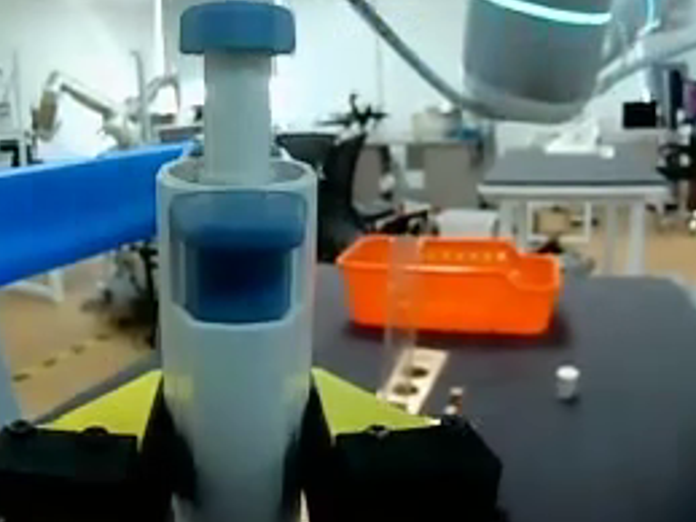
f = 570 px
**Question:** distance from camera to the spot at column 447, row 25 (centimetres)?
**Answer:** 504.9

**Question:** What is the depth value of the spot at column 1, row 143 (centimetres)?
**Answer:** 433.6

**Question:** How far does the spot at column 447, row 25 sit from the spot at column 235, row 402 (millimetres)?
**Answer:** 5513

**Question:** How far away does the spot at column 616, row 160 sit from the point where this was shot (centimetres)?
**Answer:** 240.0

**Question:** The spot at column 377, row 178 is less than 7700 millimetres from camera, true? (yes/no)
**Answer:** yes

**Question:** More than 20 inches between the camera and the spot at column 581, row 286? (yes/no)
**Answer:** yes

